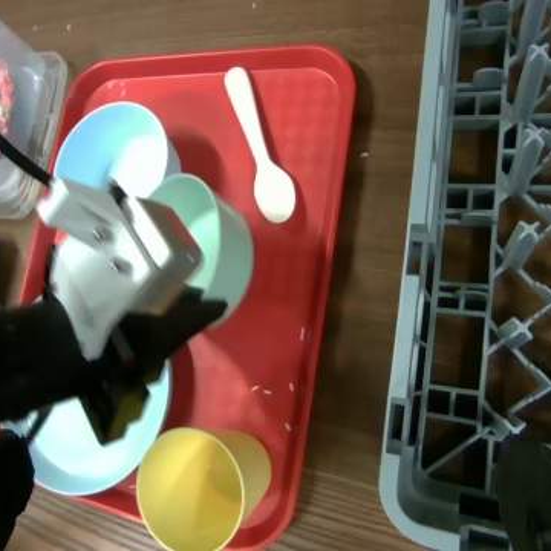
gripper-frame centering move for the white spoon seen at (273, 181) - right 0.3 inches, then down 1.2 inches
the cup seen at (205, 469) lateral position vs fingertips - left 1.6 inches
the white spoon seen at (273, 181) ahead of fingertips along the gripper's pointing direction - 13.3 inches
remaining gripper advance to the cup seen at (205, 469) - 7.9 inches
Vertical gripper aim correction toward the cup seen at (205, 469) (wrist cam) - down
